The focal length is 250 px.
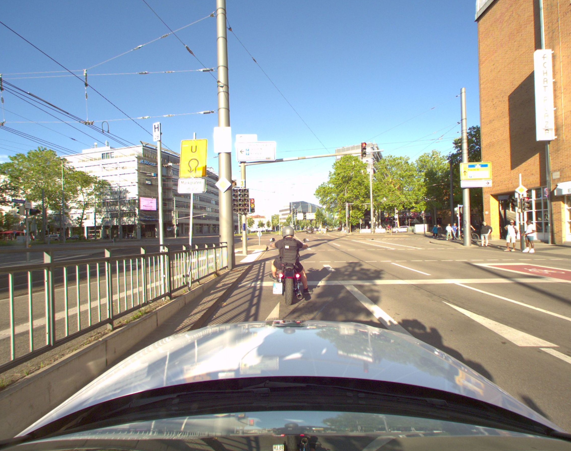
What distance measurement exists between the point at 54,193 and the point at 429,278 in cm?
6877

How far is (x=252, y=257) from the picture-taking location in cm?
1260

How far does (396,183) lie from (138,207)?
6627 centimetres

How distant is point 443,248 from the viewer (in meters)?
17.1

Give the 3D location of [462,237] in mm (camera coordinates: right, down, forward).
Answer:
(15127, 1051, 21137)

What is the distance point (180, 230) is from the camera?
7752cm

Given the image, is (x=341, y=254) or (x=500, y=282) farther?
(x=341, y=254)

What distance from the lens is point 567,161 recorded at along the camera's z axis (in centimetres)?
1534

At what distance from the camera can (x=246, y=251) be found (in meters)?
14.2

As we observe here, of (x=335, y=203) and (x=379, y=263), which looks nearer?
(x=379, y=263)

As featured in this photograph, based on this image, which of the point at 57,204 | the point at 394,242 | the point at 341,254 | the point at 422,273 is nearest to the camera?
the point at 422,273

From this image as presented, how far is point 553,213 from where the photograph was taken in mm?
16148

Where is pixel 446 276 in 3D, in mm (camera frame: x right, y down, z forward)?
(4840, 1521, 7438)

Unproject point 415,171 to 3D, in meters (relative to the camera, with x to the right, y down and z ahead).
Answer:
(33.10, -13.70, 63.14)

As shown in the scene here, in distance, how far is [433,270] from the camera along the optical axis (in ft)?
28.0

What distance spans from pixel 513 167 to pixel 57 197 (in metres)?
69.2

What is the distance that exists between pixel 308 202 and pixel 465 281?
102 feet

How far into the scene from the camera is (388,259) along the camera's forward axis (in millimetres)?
11615

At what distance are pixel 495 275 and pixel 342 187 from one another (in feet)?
182

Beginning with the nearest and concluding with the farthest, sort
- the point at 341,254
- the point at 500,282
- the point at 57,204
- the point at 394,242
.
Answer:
the point at 500,282, the point at 341,254, the point at 394,242, the point at 57,204

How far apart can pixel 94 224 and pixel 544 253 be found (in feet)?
283

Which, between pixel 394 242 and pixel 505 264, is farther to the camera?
pixel 394 242

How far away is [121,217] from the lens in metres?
65.5
